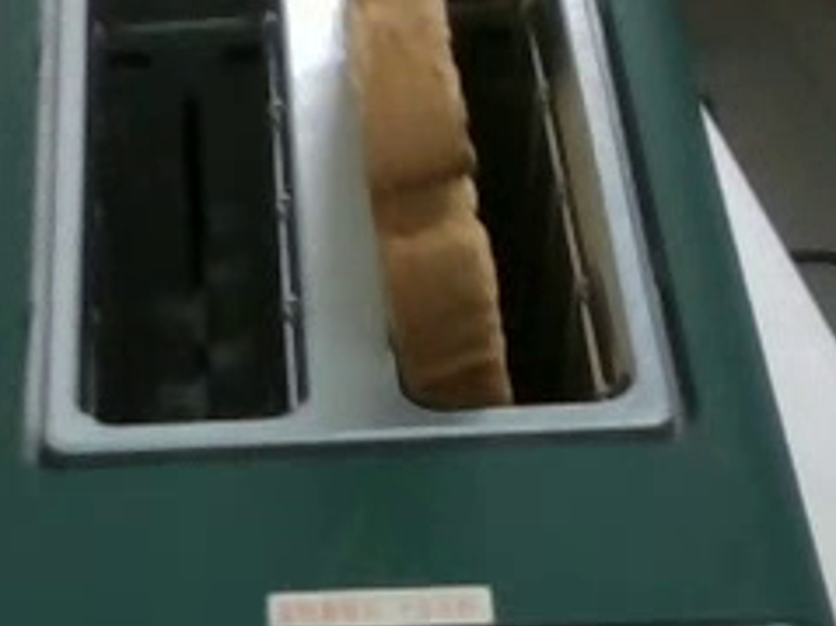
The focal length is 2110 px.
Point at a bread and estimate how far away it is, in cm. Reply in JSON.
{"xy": [414, 131], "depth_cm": 30.4}
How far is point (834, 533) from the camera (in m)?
0.50
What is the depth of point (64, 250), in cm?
34.3
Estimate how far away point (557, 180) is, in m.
0.36
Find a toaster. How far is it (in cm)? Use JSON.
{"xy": [362, 585], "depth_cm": 29.7}
